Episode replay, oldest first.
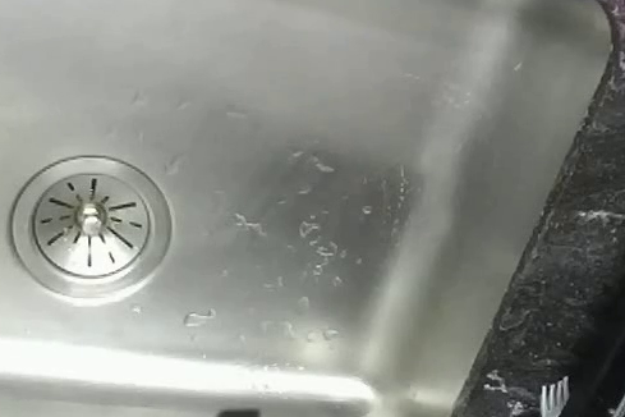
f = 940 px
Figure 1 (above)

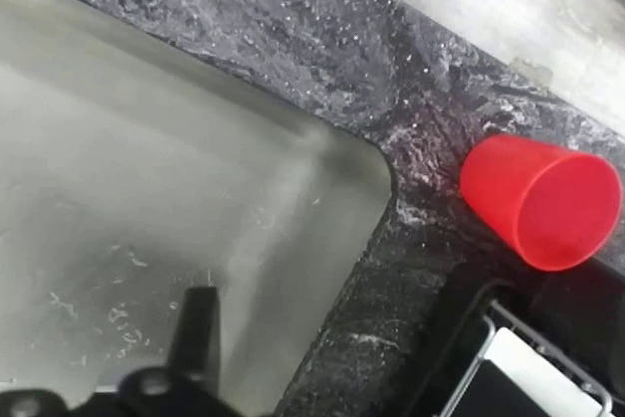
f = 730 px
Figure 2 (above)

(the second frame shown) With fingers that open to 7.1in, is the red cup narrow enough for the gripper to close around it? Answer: Yep
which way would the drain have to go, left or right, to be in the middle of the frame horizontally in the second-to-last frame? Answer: Right
